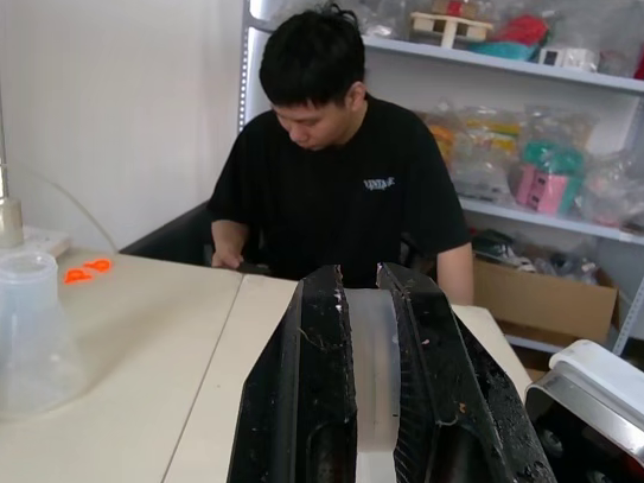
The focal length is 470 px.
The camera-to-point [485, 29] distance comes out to 1456 mm.
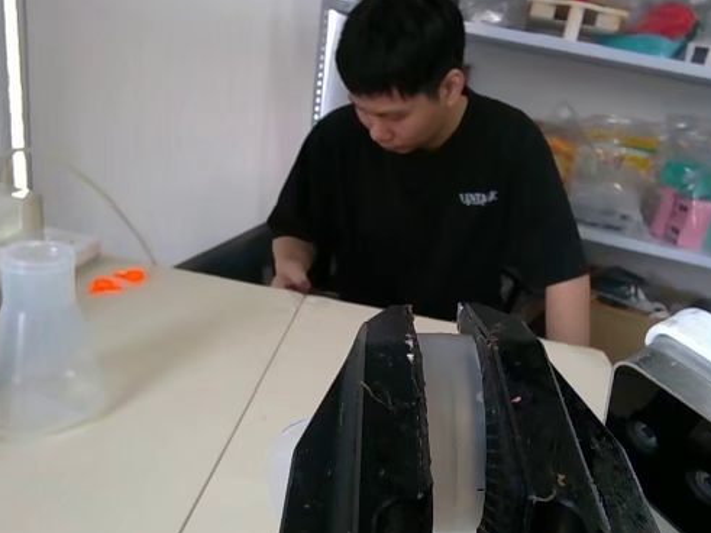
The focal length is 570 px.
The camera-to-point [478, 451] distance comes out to 78 mm.
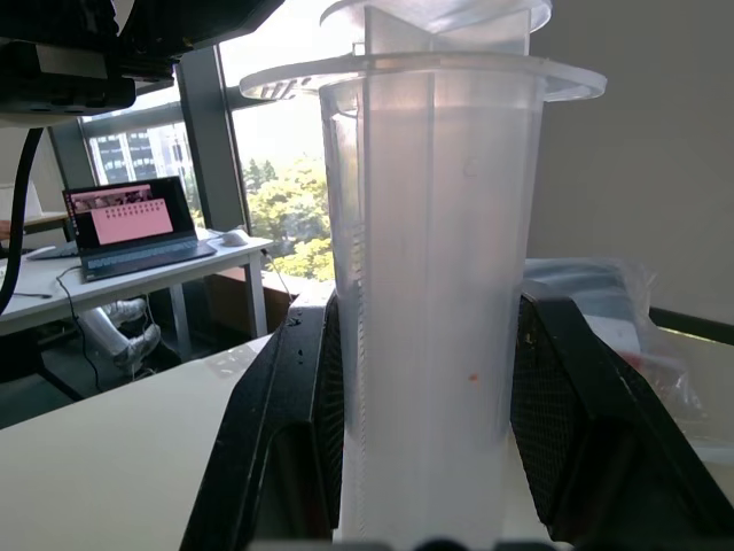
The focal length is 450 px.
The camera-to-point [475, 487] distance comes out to 89 mm.
